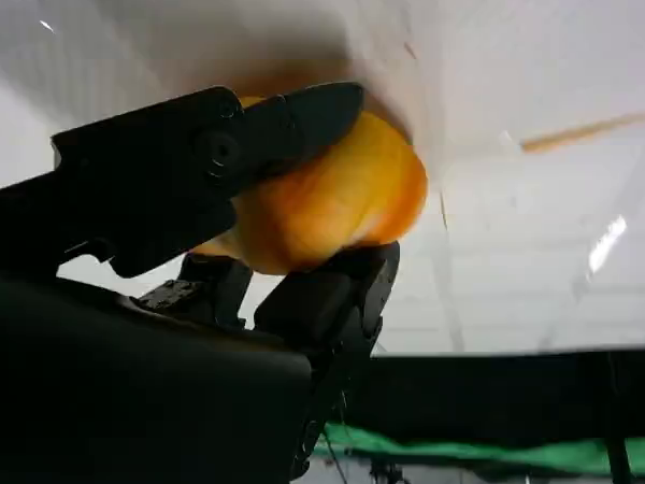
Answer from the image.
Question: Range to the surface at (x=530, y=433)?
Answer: roughly 60.3 cm

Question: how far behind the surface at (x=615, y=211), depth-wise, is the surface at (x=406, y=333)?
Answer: roughly 21.1 cm

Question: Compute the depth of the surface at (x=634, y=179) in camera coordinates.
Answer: roughly 17.3 cm

